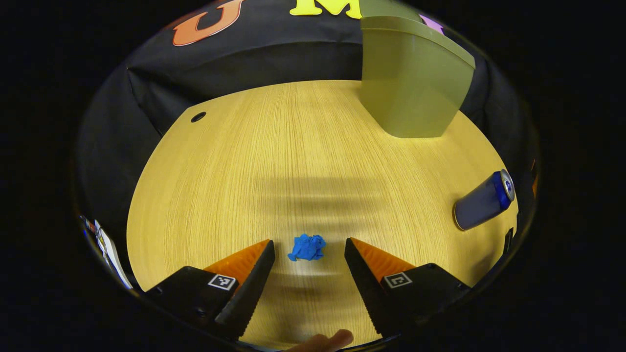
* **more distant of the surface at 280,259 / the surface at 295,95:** The surface at 295,95
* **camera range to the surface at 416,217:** 165 millimeters
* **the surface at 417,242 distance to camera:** 146 millimeters
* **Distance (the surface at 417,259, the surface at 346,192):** 138 millimeters
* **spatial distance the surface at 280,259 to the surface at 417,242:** 165 millimeters
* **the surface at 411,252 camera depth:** 140 millimeters
